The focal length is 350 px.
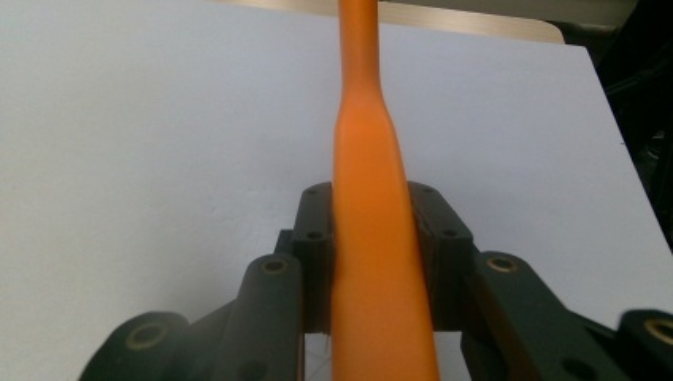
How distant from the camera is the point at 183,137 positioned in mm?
218

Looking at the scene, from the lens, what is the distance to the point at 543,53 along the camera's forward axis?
284 mm

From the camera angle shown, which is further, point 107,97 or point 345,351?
point 107,97

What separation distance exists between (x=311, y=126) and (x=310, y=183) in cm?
4.9

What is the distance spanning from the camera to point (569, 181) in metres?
0.195

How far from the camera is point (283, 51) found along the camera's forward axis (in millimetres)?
285

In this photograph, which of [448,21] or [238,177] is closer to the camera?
[238,177]

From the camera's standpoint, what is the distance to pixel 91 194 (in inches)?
7.37

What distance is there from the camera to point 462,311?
0.250ft

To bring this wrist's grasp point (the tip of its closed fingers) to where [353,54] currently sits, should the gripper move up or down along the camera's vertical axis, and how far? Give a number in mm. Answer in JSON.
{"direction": "up", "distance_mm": 71}

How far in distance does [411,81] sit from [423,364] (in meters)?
0.226

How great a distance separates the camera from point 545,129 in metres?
0.224

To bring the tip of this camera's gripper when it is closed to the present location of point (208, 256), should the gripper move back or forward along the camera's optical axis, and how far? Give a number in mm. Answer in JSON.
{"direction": "forward", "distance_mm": 51}

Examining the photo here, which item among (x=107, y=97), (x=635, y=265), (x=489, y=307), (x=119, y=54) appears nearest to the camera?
(x=489, y=307)

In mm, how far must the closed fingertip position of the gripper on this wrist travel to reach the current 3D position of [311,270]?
39

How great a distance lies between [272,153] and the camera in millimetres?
210

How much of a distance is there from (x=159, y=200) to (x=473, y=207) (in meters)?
0.169

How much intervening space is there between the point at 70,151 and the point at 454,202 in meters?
0.229

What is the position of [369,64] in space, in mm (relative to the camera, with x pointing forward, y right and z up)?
(164, 16, 60)

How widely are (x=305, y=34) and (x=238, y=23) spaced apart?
0.067 metres

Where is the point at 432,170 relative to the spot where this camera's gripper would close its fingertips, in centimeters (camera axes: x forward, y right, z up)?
(8.9, 4.7, 1.8)

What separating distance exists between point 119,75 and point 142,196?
13.4 cm

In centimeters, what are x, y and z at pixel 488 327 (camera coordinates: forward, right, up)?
(6.4, 2.8, -2.6)

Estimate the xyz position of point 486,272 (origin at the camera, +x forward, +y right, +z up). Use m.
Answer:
(0.068, 0.030, -0.016)

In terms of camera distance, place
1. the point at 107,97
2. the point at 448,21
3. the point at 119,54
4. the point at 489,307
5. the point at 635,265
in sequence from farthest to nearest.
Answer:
the point at 448,21, the point at 119,54, the point at 107,97, the point at 635,265, the point at 489,307

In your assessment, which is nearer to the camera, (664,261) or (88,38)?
(664,261)

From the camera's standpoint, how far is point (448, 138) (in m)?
0.218
